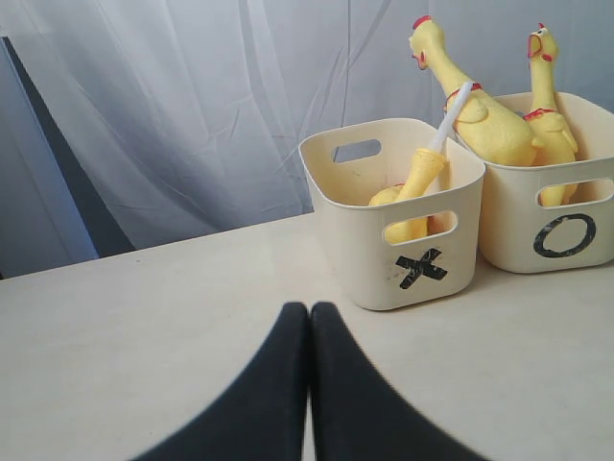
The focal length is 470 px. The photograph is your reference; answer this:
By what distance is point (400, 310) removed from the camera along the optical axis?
542 mm

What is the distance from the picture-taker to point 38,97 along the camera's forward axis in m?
0.89

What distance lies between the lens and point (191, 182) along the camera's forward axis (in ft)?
3.14

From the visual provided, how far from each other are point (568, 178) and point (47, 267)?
1061 millimetres

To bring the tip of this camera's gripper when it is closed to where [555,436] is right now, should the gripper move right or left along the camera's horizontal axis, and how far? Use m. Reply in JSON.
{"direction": "right", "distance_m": 0.200}

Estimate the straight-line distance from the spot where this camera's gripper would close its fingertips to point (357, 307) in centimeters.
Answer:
44.8

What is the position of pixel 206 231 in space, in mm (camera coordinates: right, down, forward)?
(-218, 50, 1040)

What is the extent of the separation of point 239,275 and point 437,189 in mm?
291

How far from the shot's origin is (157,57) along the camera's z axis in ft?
2.67

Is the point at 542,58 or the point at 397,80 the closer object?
the point at 542,58

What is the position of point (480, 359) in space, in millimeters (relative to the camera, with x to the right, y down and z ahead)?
(170, 147, 465)

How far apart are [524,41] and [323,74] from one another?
0.37 m

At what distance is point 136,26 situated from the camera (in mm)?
790

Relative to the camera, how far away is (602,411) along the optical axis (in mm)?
398

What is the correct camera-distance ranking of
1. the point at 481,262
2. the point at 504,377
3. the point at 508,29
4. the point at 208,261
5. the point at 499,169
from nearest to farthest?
the point at 504,377, the point at 499,169, the point at 481,262, the point at 208,261, the point at 508,29

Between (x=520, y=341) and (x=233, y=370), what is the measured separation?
29.4 centimetres

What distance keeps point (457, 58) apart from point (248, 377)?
87.2 cm

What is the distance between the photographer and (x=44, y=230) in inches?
41.27

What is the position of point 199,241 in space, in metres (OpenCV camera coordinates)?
(-0.170, 0.052, 0.755)

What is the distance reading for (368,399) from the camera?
7.5 centimetres

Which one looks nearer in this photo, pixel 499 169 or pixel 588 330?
pixel 588 330

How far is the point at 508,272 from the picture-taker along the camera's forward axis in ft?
1.89

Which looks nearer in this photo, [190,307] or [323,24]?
[190,307]

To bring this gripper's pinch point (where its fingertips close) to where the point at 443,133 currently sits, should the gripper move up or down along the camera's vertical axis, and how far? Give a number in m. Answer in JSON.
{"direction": "up", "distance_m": 0.125}

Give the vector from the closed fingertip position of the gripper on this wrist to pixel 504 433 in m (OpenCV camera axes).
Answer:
(0.162, 0.153, 0.275)

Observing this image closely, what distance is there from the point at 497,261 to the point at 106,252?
846 mm

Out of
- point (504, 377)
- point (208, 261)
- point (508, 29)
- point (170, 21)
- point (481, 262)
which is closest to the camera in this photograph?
point (504, 377)
